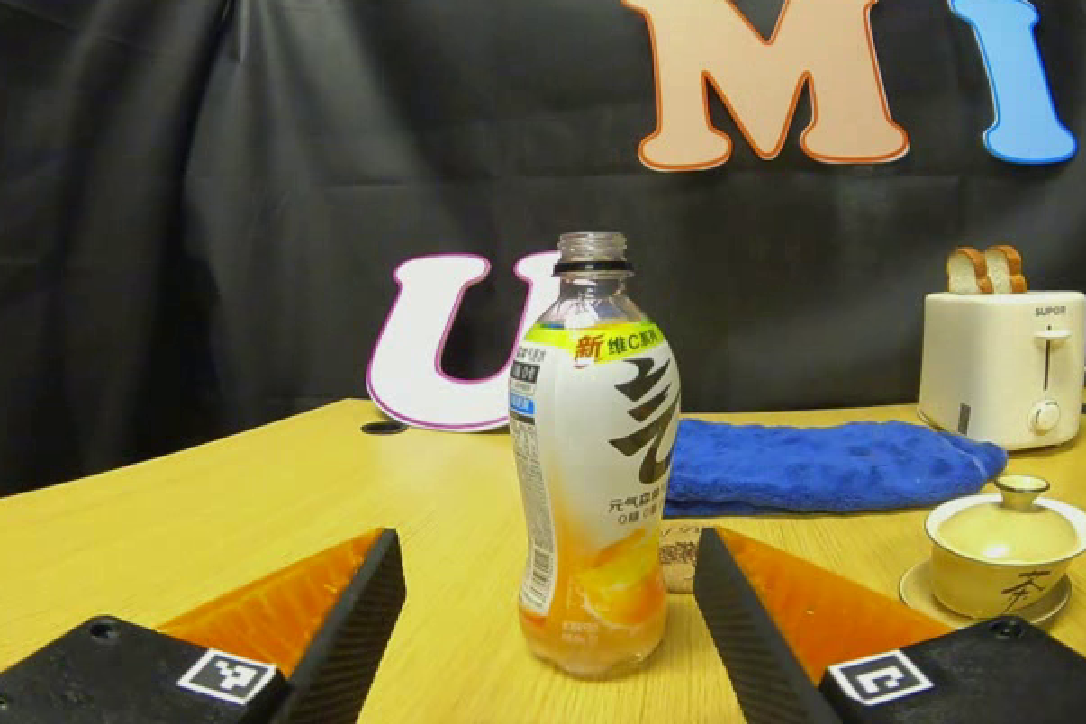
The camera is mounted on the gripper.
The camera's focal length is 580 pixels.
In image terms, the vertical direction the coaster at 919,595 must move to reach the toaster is up.
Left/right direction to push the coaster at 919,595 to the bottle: left.
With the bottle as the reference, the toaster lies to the right in the picture.
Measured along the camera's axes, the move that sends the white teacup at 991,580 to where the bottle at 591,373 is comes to 162 millimetres to the left, 103 millimetres up and 15 millimetres forward.
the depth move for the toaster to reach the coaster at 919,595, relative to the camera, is closer
